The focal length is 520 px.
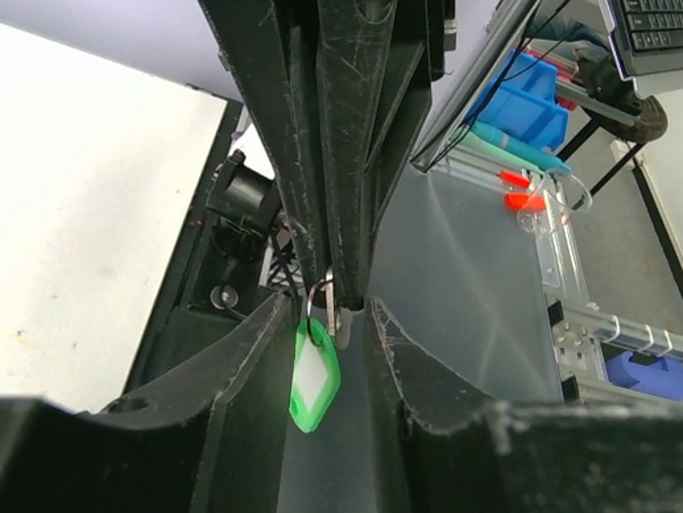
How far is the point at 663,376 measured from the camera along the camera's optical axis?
763 millimetres

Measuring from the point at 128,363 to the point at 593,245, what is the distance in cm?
218.5

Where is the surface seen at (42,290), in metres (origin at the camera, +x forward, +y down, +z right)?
(0.520, 0.034, -0.301)

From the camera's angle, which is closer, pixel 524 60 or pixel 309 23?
pixel 309 23

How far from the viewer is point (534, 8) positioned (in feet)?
2.066

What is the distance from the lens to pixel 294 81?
12.2 centimetres

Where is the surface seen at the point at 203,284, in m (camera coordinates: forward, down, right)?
(0.579, 0.031, -0.153)

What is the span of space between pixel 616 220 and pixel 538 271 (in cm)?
189.9

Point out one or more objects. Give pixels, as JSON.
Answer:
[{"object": "keyring", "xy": [314, 379]}, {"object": "key", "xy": [344, 319]}]

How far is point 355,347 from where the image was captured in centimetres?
61.7

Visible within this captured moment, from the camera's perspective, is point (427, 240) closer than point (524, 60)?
Yes

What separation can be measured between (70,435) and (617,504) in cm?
3.6

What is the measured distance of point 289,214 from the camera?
13.7 cm

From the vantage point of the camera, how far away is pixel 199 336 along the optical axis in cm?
55.5

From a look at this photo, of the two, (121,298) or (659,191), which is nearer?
(121,298)

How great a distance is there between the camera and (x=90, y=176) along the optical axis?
61.2 centimetres

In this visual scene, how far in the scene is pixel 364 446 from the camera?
556 millimetres

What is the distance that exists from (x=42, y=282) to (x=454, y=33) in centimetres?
50.6
